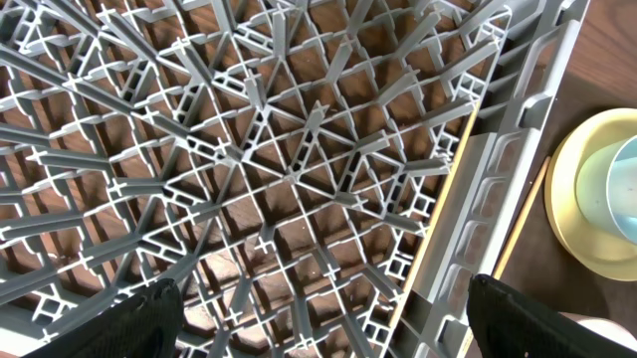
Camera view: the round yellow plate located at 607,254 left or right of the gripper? That's right.
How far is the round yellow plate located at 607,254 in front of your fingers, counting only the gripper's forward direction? The round yellow plate located at 607,254 is 21.1 centimetres ahead.
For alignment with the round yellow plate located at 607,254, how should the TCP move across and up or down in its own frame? To line the gripper up with the round yellow plate located at 607,254 in its own frame, it should move 31.7 centimetres to the right and 15.7 centimetres down.
